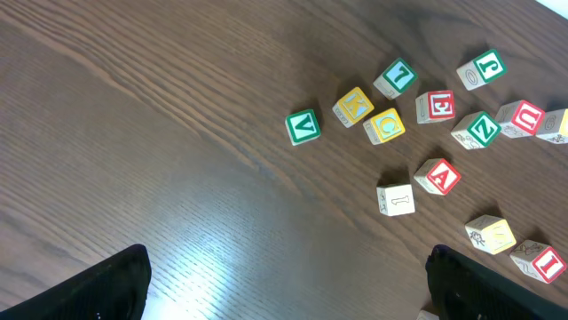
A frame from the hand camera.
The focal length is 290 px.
Give your best guess for how wide the green-marked cube at 303,127 is. Use centimetres.
Somewhere near 3.3 cm.
Please check if the pale block at 395,196's width goes beyond 2 cm. (Y/N)
Y
